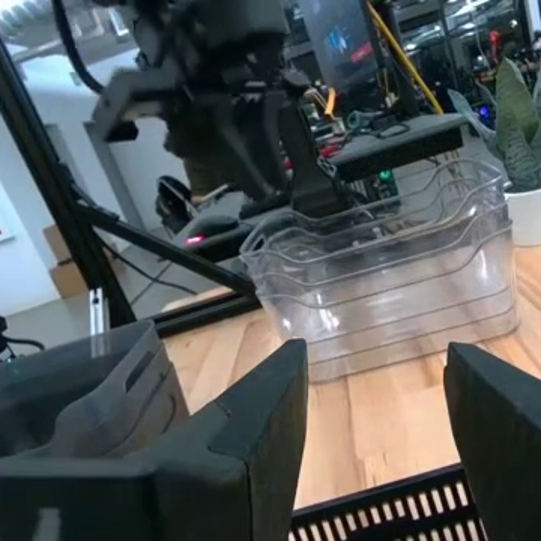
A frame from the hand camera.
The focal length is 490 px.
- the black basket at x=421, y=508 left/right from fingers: Right 4 cm
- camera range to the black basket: 26 cm
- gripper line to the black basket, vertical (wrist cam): Down 16 cm
